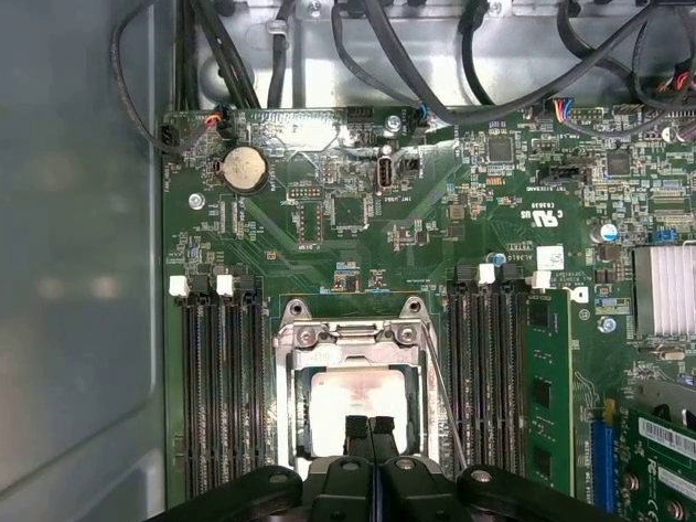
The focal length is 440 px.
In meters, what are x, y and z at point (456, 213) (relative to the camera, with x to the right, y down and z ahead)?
(0.051, -0.022, 0.207)

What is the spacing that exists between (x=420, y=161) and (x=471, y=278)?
61 mm

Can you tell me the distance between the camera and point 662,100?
208mm

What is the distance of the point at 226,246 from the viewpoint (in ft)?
0.676

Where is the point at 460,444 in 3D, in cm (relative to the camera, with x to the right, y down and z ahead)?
(5.2, 8.5, 20.2)

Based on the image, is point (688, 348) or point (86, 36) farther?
point (688, 348)

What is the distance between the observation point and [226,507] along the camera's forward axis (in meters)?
0.091

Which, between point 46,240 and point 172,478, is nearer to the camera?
point 46,240

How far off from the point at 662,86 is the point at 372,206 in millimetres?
152

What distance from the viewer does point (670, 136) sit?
0.701ft

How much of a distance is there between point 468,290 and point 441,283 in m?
0.013

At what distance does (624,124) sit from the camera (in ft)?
0.701

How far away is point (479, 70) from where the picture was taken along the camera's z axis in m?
0.226

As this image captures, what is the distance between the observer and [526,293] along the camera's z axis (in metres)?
0.198

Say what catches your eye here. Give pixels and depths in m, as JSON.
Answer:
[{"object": "green expansion card", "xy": [546, 383], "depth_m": 0.185}, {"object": "silvery cpu cover", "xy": [348, 340], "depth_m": 0.199}, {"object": "grey case wall", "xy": [72, 274], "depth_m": 0.140}]

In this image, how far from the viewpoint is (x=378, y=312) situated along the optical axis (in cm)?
20.6

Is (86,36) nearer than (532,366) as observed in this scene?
Yes
